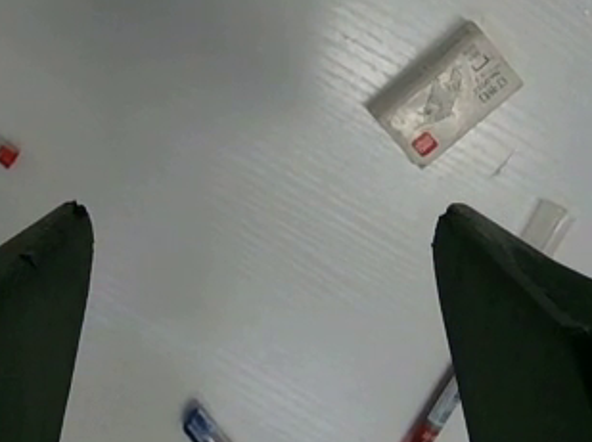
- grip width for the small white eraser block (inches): 1.4
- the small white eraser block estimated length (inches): 2.1
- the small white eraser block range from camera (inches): 11.8
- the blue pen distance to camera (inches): 13.4
